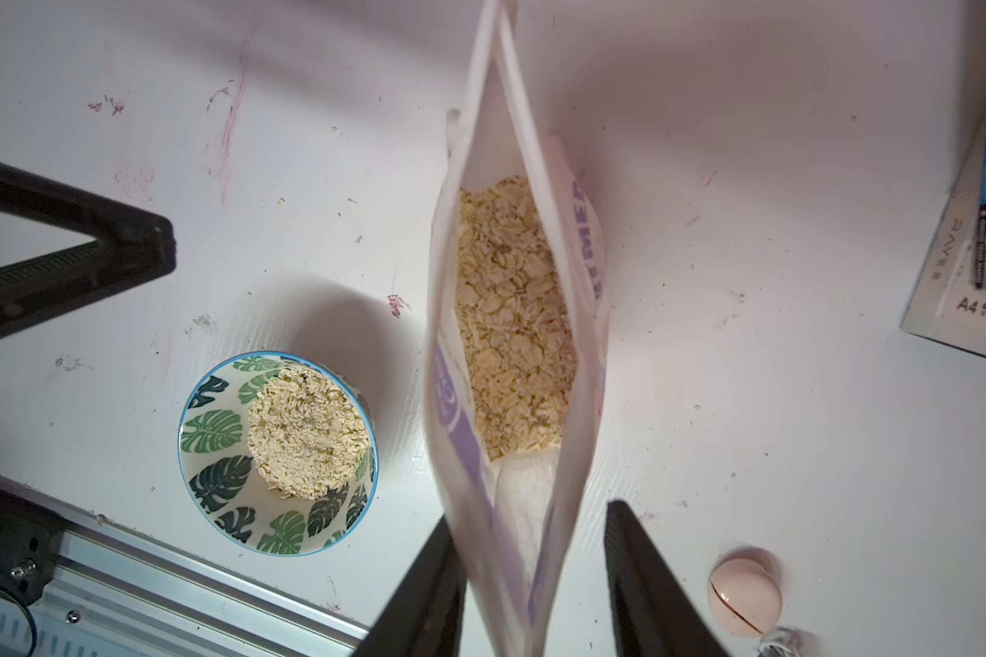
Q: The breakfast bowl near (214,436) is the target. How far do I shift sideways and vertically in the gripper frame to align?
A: left: 20.5 cm, down: 10.1 cm
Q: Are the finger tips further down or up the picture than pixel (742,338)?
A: down
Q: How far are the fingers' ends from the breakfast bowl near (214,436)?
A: about 26.2 cm
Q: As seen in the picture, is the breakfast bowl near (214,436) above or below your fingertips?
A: above
